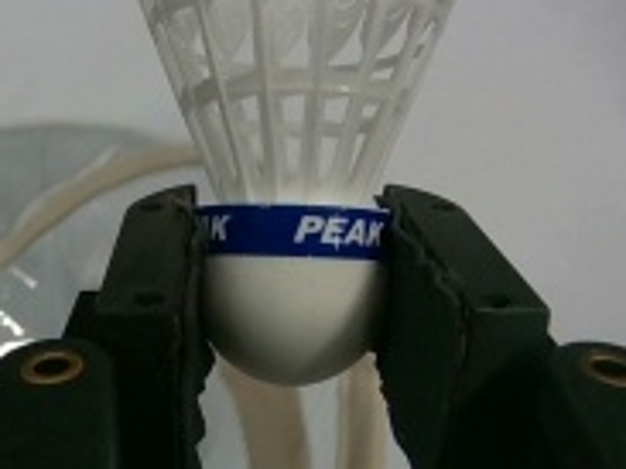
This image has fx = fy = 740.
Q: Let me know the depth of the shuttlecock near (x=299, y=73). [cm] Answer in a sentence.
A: That's 8.6 centimeters.
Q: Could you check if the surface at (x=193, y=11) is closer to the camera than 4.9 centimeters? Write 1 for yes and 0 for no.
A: 0
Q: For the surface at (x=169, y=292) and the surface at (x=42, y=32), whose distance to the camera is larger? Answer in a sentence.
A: That would be the surface at (x=42, y=32).
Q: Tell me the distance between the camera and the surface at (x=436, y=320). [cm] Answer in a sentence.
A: I'd estimate 8.4 centimeters.
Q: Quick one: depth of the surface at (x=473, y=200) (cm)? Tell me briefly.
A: Depth: 36.2 centimeters.
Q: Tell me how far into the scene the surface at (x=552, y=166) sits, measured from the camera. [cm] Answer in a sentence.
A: The depth is 37.5 centimeters.
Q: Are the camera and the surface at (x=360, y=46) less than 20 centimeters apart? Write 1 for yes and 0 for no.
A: 1
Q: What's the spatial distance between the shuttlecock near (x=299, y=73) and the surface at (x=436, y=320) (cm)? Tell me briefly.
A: Estimated: 3.2 centimeters.
